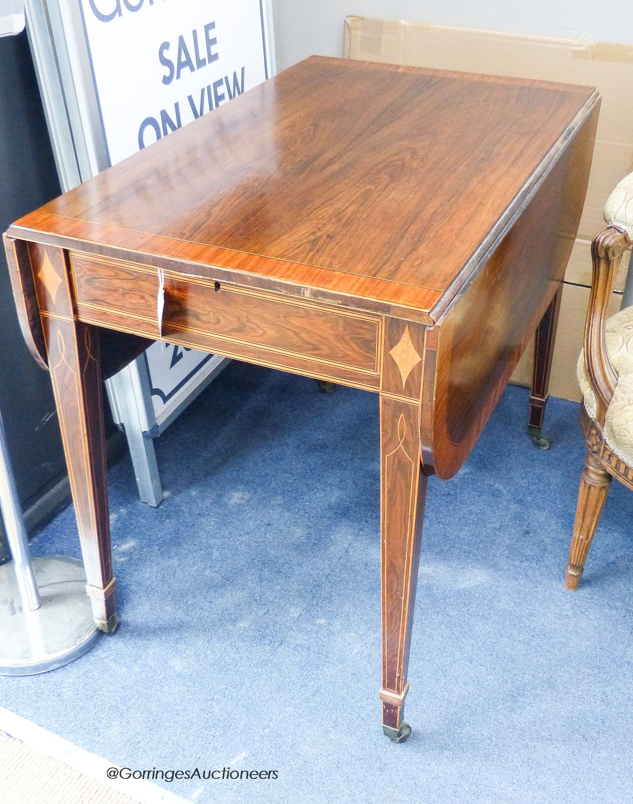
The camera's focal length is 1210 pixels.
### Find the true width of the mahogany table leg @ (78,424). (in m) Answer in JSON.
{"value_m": 0.059}

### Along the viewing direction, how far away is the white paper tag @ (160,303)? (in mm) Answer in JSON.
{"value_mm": 1653}

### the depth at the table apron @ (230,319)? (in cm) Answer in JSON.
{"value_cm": 165.0}

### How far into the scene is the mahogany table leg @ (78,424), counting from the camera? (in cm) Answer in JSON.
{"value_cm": 185.2}

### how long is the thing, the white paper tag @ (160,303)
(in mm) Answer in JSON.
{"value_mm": 108}

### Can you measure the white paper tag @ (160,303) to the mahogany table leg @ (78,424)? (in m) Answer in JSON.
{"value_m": 0.302}

